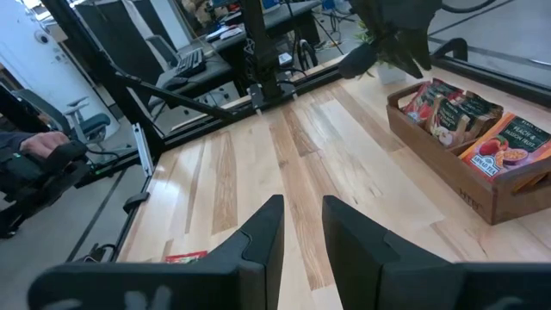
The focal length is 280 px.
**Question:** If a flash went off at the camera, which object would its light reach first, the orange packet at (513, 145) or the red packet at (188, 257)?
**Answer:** the orange packet

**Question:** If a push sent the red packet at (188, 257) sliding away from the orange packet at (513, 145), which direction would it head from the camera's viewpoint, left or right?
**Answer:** left

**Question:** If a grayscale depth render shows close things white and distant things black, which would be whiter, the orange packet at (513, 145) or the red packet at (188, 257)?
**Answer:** the orange packet

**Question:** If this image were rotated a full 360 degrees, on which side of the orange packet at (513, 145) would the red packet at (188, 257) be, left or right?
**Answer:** left

